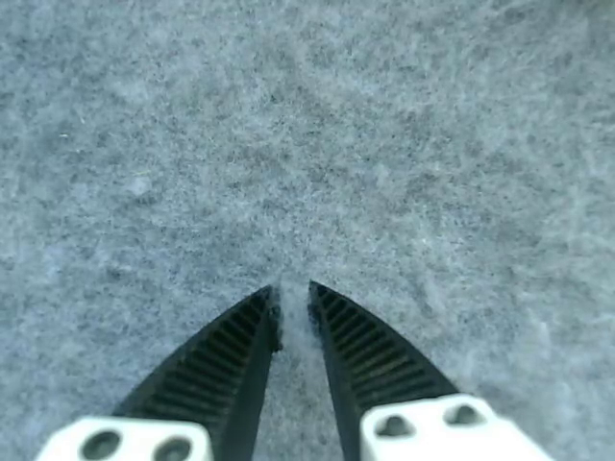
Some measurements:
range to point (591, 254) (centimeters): 12.6
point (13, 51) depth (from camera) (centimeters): 14.0
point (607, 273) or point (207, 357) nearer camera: point (207, 357)
